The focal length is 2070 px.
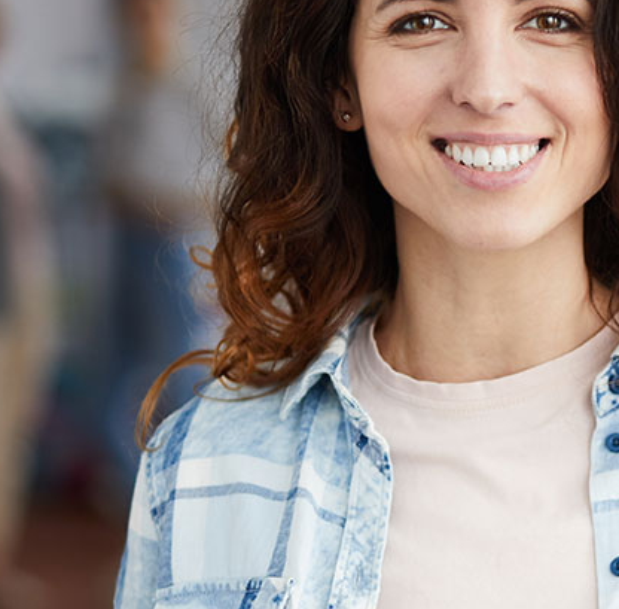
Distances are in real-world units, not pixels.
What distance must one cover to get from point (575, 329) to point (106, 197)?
5299 millimetres

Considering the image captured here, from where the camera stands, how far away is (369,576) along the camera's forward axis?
1294 millimetres

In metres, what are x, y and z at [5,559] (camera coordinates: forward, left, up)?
(6.81, 0.99, -0.83)

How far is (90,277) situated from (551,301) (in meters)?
7.17

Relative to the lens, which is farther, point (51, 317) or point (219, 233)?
point (51, 317)

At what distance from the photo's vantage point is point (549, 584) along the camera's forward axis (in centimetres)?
126

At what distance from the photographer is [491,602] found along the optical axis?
1266mm

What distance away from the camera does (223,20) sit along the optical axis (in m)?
1.61

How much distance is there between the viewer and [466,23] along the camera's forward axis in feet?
4.20

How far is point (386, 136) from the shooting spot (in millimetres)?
1312

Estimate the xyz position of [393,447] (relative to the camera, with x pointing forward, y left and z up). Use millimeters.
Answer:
(1351, -55, -93)

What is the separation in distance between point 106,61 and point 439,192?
756 centimetres

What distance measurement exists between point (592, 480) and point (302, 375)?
221mm

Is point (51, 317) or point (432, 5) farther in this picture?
point (51, 317)

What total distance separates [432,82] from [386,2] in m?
0.07

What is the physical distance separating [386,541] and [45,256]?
579 centimetres

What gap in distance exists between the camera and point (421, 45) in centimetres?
130

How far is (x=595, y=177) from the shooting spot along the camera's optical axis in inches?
52.2

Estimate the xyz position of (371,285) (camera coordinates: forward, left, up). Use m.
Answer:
(1.49, -0.04, 0.01)

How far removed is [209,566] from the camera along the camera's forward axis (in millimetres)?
1334

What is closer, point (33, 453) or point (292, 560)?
point (292, 560)
